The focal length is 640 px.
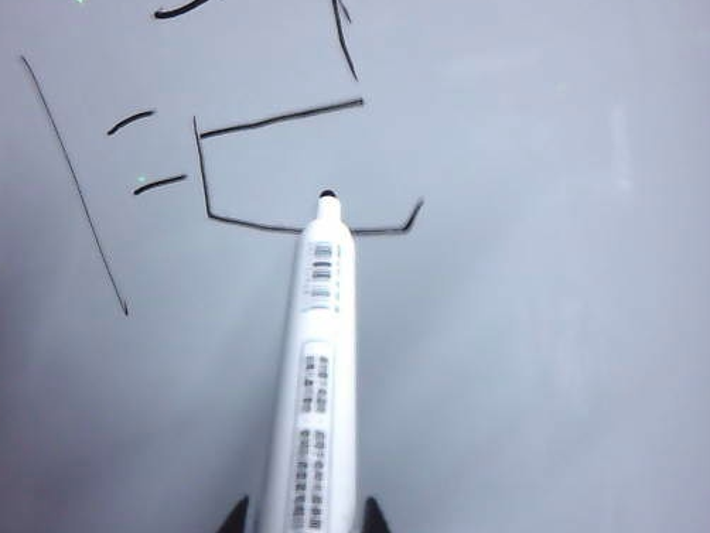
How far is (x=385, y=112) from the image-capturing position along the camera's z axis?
229mm

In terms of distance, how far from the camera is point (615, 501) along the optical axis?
27.5 centimetres

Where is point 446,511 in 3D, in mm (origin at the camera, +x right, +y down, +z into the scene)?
(44, 118, 310)

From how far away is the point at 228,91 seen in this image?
9.73 inches

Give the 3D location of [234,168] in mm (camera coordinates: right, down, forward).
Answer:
(-49, -40, 263)

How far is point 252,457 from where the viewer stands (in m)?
0.342

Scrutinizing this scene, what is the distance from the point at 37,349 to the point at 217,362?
11.7cm

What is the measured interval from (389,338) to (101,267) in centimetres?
14.7

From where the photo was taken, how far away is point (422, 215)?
244 millimetres

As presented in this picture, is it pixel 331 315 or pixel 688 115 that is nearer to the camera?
pixel 331 315

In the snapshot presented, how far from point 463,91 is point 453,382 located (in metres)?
0.124

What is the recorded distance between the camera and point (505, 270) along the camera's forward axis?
0.797 ft

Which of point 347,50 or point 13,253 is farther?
point 13,253

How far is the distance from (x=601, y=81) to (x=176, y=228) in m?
0.185

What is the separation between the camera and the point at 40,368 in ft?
1.219

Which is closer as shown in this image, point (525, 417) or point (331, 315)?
point (331, 315)

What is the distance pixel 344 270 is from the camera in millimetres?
146
